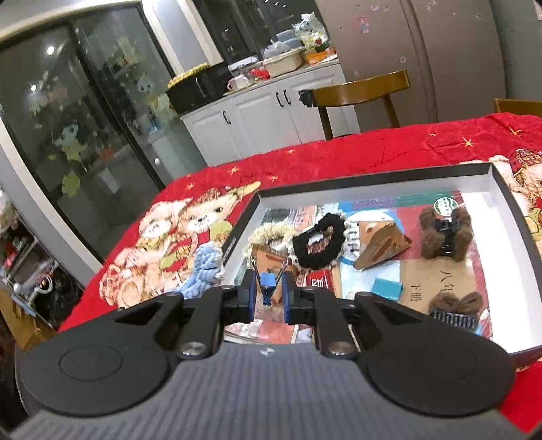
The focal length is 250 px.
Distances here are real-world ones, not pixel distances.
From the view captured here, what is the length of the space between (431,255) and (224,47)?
2.364m

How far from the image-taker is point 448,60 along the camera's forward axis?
80.9cm

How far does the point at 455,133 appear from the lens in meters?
0.334

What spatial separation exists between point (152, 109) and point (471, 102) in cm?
227.8

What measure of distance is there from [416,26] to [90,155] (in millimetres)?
2045

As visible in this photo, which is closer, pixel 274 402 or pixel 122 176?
pixel 274 402

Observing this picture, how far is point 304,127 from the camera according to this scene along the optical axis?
172.3 cm

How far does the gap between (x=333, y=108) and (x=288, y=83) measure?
349 mm

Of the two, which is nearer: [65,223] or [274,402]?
[274,402]

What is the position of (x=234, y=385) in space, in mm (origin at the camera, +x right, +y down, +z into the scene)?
(-7, 35, 43)

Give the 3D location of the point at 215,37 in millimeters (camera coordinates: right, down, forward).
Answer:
(-476, -1613, 1843)

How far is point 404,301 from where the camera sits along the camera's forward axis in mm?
185

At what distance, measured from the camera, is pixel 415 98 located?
101.6 cm

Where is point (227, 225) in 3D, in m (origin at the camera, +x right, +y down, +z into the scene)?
(-0.065, 0.017, 0.396)

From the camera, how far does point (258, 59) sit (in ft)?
6.011

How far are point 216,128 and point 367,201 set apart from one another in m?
1.867

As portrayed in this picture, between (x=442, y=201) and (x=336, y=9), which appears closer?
(x=442, y=201)

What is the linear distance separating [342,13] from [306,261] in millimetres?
1204

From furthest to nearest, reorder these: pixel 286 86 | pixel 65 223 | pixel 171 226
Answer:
pixel 286 86 > pixel 65 223 > pixel 171 226

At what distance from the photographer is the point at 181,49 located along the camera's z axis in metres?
1.900

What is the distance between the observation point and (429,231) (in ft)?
0.642

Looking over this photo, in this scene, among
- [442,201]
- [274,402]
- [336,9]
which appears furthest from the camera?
[336,9]

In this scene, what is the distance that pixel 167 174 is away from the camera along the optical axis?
2.024m
